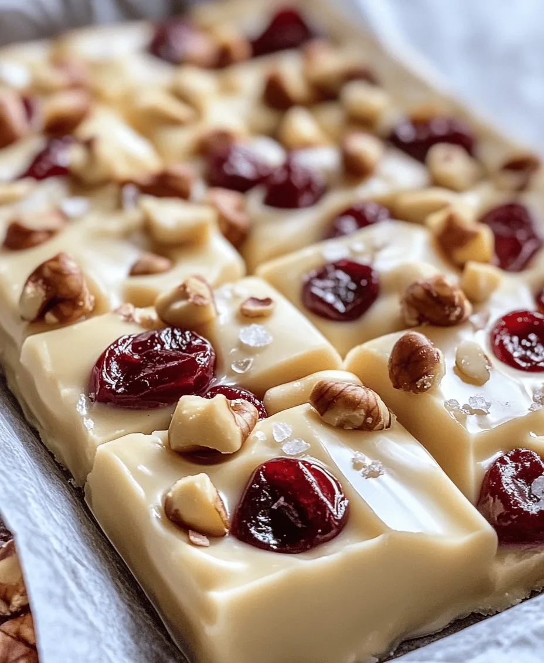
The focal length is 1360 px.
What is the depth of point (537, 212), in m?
0.198
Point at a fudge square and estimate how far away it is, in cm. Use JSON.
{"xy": [105, 420], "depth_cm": 15.7}
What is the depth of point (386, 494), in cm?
14.8
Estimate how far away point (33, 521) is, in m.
0.146
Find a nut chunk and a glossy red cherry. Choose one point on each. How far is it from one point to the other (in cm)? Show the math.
Nut chunk: pixel (211, 424), depth ≈ 14.8 cm
Glossy red cherry: pixel (152, 369), depth ≈ 15.8 cm
Offset in the image plane ≈ 0.9 cm
Depth offset = 15.8 - 14.8 = 1.0 cm
Distance = √(offset in the image plane² + depth offset²) = √(0.9² + 1.0²) = 1.3 cm
